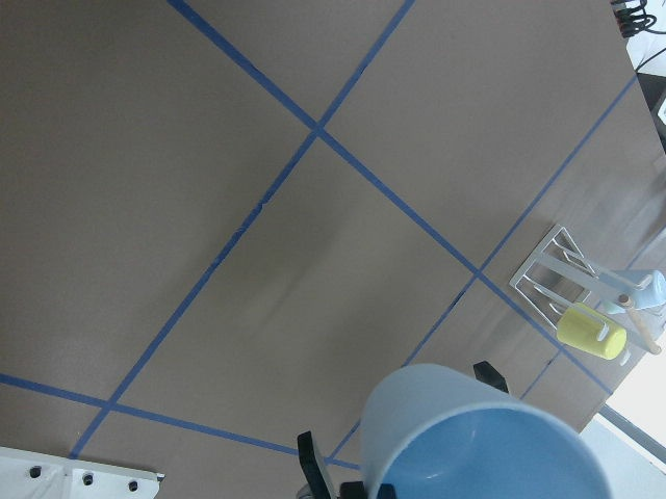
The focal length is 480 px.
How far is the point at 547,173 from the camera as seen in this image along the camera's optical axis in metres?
0.757

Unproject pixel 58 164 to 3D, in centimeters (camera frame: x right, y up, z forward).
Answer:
(-24.2, 7.7, 42.6)

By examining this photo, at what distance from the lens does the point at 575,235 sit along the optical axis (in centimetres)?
87.2

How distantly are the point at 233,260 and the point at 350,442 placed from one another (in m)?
0.427

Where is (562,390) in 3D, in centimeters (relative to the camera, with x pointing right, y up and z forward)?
(53.1, -32.1, 112.2)

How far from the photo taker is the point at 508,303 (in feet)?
2.825

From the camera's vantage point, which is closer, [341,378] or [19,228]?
[19,228]

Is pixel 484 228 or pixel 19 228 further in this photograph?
pixel 484 228

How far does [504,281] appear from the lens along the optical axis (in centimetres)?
82.6

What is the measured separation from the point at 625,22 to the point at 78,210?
0.836 metres

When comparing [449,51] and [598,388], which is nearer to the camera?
[449,51]

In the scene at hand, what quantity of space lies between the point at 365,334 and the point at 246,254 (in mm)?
247

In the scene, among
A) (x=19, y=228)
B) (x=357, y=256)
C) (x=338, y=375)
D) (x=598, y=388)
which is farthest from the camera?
(x=598, y=388)

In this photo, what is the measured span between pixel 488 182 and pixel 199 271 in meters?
0.426

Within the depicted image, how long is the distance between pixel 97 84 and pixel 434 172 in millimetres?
408

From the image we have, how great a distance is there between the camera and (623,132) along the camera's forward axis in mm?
807

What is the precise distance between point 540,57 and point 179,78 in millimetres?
475

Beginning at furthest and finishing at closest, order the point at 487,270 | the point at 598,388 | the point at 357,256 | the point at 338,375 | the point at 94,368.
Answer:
the point at 598,388, the point at 487,270, the point at 338,375, the point at 357,256, the point at 94,368

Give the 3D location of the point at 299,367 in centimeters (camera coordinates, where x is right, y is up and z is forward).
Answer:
(-4.8, -16.1, 67.8)

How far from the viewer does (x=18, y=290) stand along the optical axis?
45.5 cm

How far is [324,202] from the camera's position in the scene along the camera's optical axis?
0.579 m

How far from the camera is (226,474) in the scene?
699 mm

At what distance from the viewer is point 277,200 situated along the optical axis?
54.7 cm
